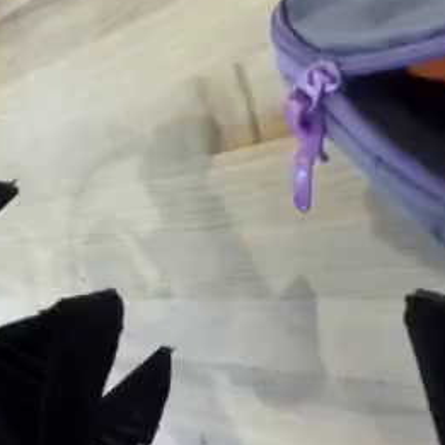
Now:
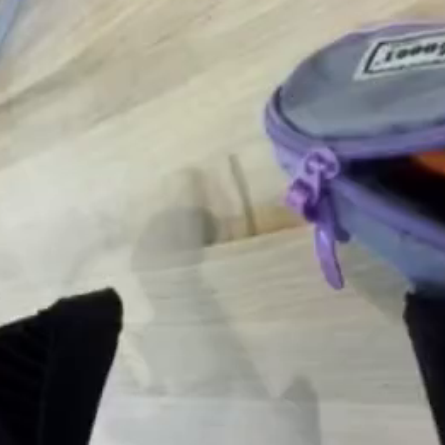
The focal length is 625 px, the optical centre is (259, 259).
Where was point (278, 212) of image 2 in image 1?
[281, 119]
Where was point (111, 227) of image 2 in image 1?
[120, 137]
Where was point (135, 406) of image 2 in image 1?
[145, 309]
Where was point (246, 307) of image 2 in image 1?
[250, 213]
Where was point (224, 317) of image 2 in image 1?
[229, 223]
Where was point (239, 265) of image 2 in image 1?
[244, 172]
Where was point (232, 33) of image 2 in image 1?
out of view
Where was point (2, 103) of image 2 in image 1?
[10, 13]
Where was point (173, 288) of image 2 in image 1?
[180, 197]
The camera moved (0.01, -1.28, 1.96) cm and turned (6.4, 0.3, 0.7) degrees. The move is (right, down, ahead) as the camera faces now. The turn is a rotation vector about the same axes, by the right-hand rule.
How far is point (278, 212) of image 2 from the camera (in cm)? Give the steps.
Match in image 1: (281, 119)
Lens distortion: small
Without the rotation = (281, 119) rotated by (-6.4, -0.3, -0.7) degrees = (276, 191)
Disparity in y = 191 - 212 = -21 px
Pixels from centre = 191 - 259 = -68 px
Depth = (focal length * move down - pixels from centre * move ahead) / disparity = (625 * (-1.28) - (-68) * 1.96) / (-21) = (-800 - (-133.28)) / (-21) = -666.72 / (-21) = 31.7 cm
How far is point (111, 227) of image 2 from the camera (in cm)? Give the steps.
Match in image 1: (120, 137)
Lens distortion: small
Without the rotation = (120, 137) rotated by (-6.4, -0.3, -0.7) degrees = (118, 210)
Disparity in y = 210 - 227 = -17 px
Pixels from centre = 210 - 259 = -49 px
Depth = (focal length * move down - pixels from centre * move ahead) / disparity = (625 * (-1.28) - (-49) * 1.96) / (-17) = (-800 - (-96.04)) / (-17) = -703.96 / (-17) = 41.4 cm
